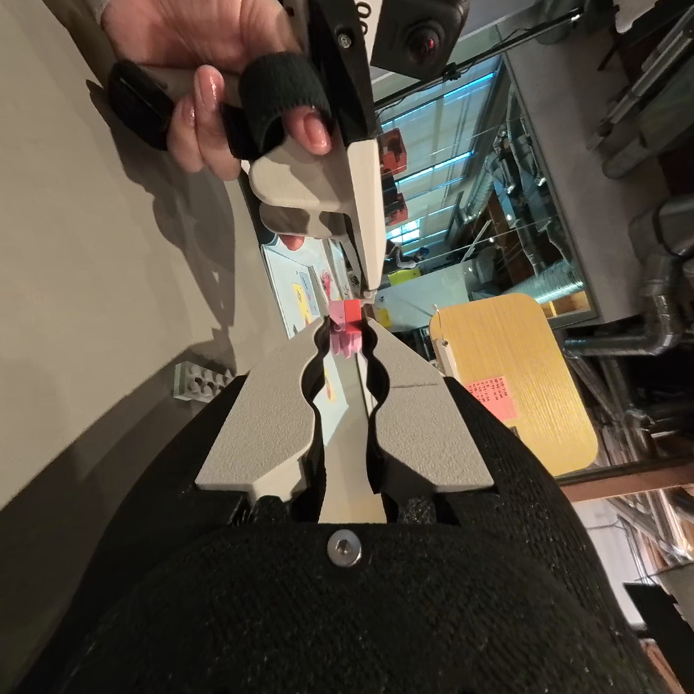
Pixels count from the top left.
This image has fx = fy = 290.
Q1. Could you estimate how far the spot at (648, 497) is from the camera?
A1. roughly 264 cm

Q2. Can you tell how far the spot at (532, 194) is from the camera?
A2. roughly 341 cm

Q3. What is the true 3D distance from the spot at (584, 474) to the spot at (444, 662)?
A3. roughly 345 cm

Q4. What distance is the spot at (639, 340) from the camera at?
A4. roughly 243 cm

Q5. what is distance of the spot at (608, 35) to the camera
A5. roughly 246 cm

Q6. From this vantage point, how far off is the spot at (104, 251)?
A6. roughly 12 cm

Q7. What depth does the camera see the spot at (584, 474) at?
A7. roughly 257 cm

